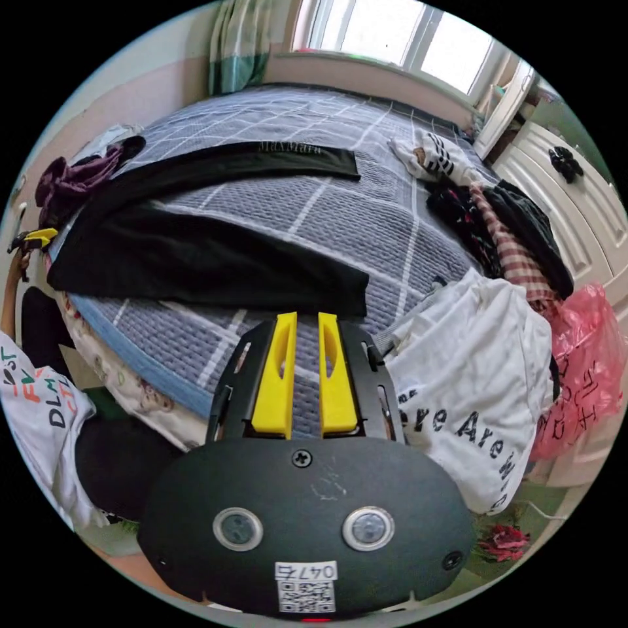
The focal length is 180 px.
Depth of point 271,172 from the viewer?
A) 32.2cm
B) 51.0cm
A)
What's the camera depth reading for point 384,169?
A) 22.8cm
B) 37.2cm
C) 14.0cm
B)
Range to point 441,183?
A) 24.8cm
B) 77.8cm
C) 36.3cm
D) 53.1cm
C)
